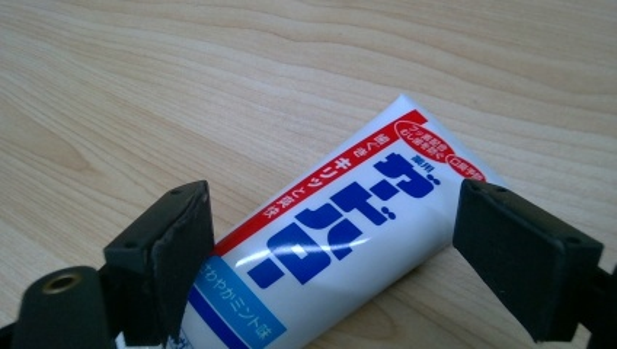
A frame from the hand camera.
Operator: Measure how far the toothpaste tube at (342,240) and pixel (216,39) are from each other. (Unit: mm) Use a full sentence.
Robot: Measured point to point, the toothpaste tube at (342,240) and pixel (216,39) are 136 millimeters apart.
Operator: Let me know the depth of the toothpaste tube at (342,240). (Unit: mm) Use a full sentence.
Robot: Along the camera's viewing axis, the toothpaste tube at (342,240) is 104 millimeters out.
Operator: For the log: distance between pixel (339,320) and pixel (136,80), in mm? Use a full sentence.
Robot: distance from pixel (339,320) to pixel (136,80) is roughly 160 millimeters
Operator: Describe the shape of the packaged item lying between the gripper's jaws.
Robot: It is an elongated tube that flattens towards one end.
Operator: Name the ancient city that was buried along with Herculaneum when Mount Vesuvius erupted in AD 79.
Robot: The city was Pompeii.
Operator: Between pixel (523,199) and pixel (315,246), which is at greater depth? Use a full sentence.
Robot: When pixel (523,199) and pixel (315,246) are compared by camera distance, the farther is pixel (315,246).
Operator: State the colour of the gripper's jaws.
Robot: Black.
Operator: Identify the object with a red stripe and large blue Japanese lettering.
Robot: It is a tube of toothpaste.
